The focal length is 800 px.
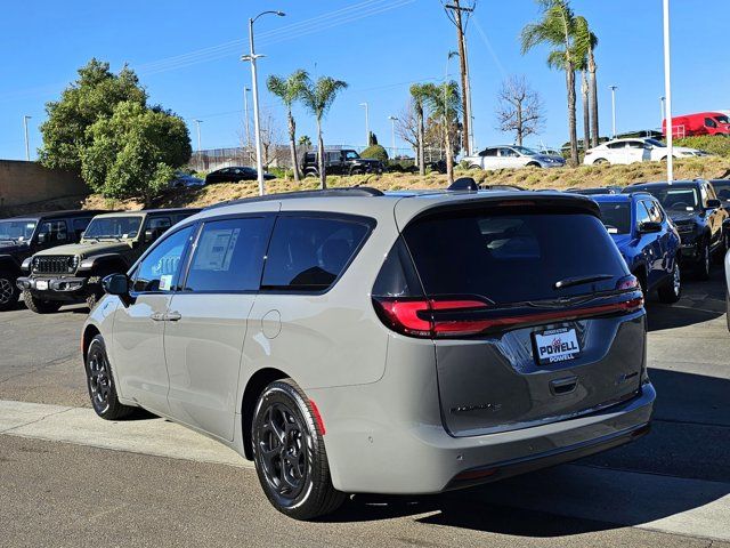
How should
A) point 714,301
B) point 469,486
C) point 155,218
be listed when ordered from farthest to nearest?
1. point 155,218
2. point 714,301
3. point 469,486

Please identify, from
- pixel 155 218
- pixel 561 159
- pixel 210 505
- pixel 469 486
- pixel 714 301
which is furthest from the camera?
pixel 561 159

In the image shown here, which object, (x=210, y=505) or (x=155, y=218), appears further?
(x=155, y=218)

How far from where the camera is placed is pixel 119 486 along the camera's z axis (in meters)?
5.18

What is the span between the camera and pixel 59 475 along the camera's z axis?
549 cm

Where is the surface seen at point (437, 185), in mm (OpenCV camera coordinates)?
(2925, -3570, 32250)

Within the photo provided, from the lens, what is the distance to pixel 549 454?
3936 mm

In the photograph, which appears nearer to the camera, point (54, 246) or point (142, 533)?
point (142, 533)

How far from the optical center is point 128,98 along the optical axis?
4341 cm

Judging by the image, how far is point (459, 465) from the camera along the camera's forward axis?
3752 millimetres

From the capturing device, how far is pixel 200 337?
5.12m

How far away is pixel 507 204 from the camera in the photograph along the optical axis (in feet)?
14.0

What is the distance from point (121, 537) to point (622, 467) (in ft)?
10.3

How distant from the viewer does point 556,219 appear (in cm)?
445

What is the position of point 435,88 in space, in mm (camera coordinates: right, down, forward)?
(3316, -8761, 37750)

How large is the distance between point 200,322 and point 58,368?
17.6 feet

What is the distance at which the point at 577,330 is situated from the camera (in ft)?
13.6

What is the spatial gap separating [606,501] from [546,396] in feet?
3.53

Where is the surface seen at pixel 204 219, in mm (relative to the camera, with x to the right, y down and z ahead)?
(-1129, -382, 5625)

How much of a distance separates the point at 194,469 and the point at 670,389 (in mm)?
4186

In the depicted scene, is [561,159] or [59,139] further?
[59,139]

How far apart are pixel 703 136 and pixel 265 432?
47045 mm

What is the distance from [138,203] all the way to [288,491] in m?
38.5
